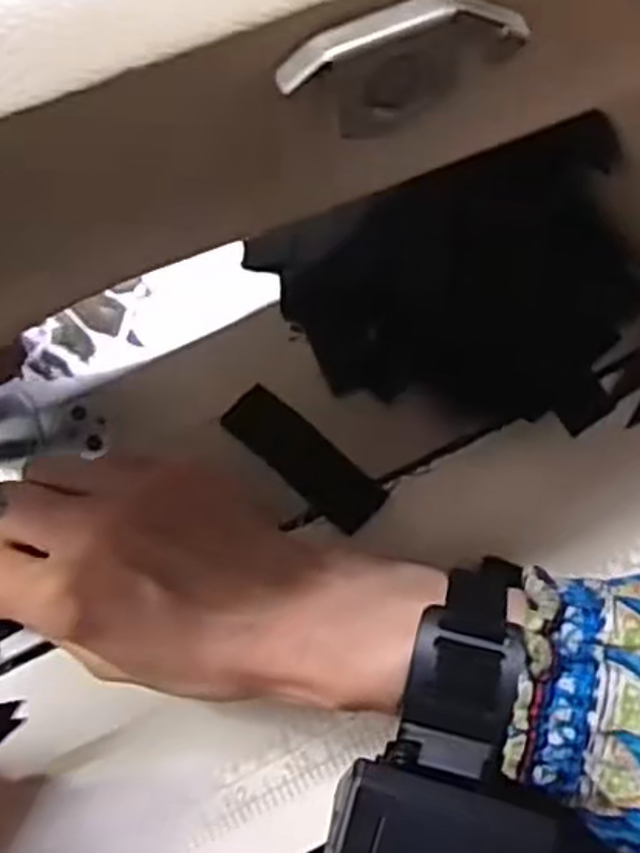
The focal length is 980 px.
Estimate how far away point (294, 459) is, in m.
0.389
